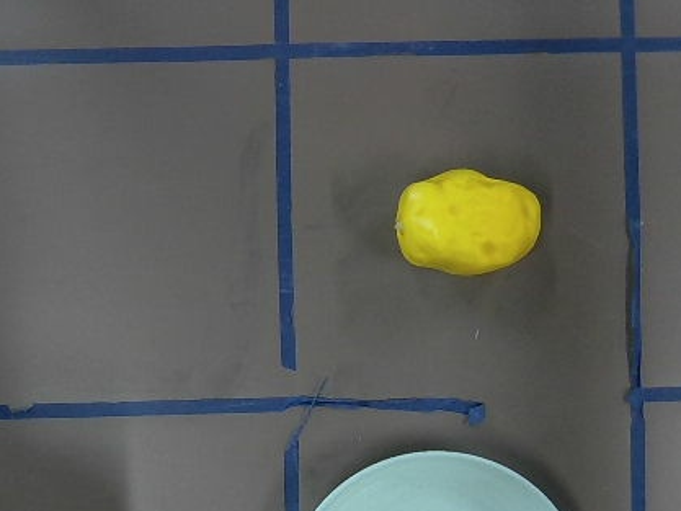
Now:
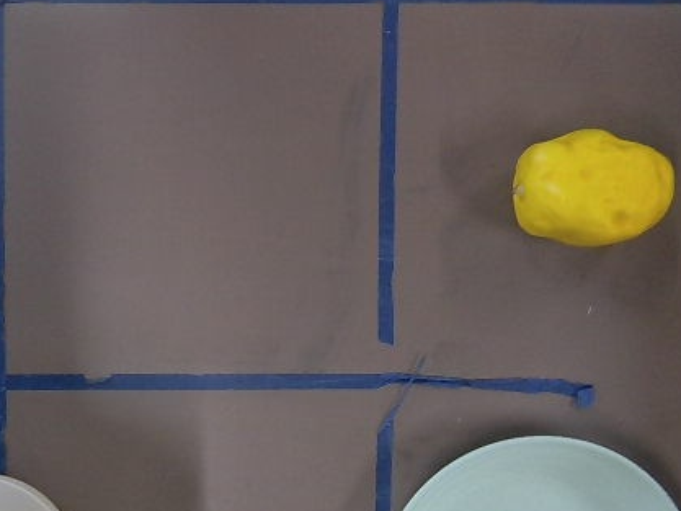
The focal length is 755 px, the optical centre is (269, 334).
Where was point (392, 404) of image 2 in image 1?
[297, 425]
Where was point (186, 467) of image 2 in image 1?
[106, 490]
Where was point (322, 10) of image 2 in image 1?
[220, 66]
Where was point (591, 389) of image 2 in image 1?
[482, 406]
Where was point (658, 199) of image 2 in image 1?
[524, 231]
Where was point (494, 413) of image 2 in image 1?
[392, 432]
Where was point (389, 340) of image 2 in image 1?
[291, 366]
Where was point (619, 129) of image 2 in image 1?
[492, 168]
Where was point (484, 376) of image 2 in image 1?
[381, 397]
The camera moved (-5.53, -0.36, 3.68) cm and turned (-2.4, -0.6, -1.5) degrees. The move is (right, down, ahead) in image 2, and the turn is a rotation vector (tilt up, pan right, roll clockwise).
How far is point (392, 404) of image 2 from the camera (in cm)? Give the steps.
Match in image 1: (297, 425)
Lens distortion: small
Corrected for the turn = (297, 425) rotated by (2.4, 0.6, 1.5) degrees = (303, 394)
Shift in x = 303 - 392 = -89 px
Pixels from centre = 303 - 269 = 34 px
Depth = (focal length * move right - pixels from centre * move ahead) / shift = (755 * (-5.53) - 34 * 3.68) / (-89) = (-4175.15 - 125.12) / (-89) = -4300.27 / (-89) = 48.3 cm
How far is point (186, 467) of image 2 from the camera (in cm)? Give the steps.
Match in image 1: (106, 490)
Lens distortion: small
Corrected for the turn = (106, 490) rotated by (2.4, 0.6, 1.5) degrees = (112, 453)
Shift in x = 112 - 186 = -74 px
Pixels from centre = 112 - 269 = -157 px
Depth = (focal length * move right - pixels from centre * move ahead) / shift = (755 * (-5.53) - (-157) * 3.68) / (-74) = (-4175.15 - (-577.76)) / (-74) = -3597.39 / (-74) = 48.6 cm
